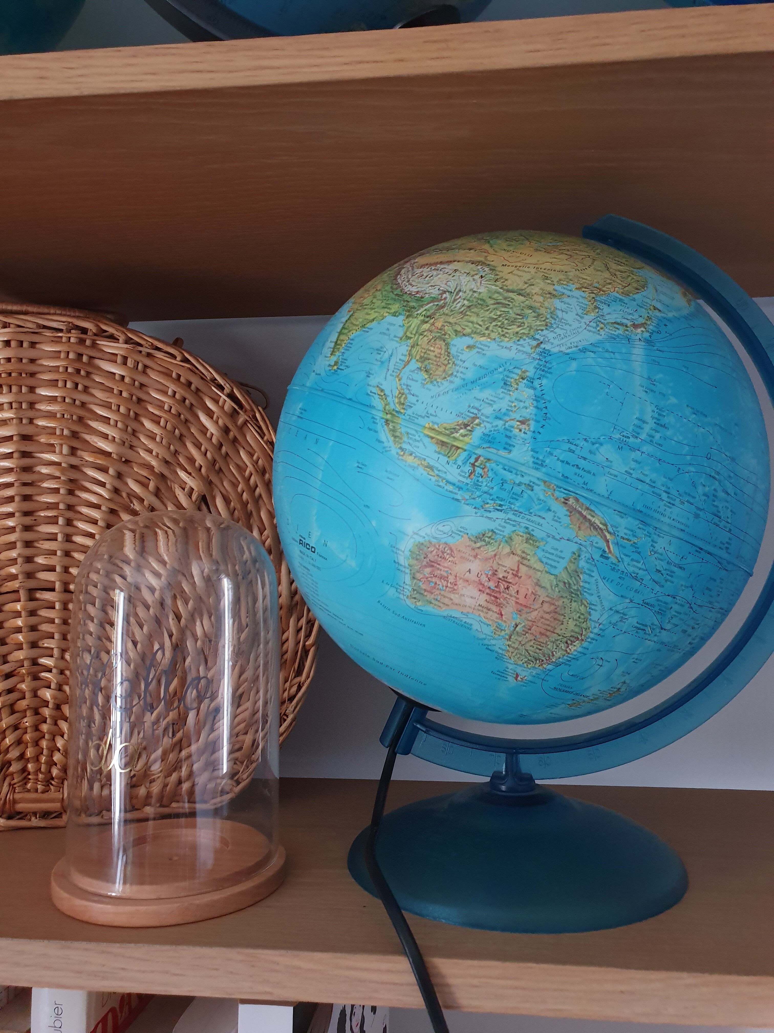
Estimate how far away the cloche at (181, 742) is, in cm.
46.1
